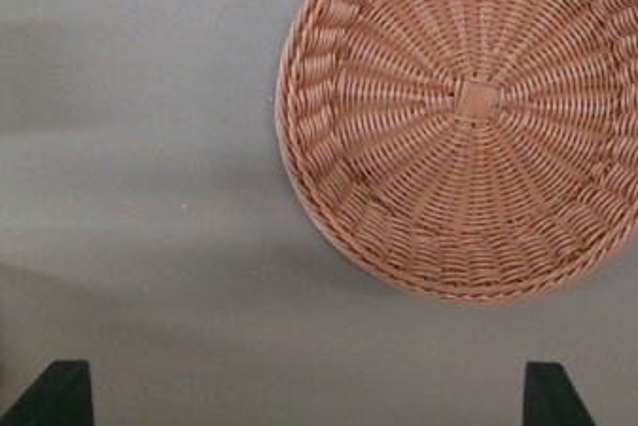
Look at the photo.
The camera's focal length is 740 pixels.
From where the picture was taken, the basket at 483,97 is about 56 centimeters away.
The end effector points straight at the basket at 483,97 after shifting 10 centimeters to the right and 2 centimeters up.
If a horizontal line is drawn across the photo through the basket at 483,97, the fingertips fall below it.
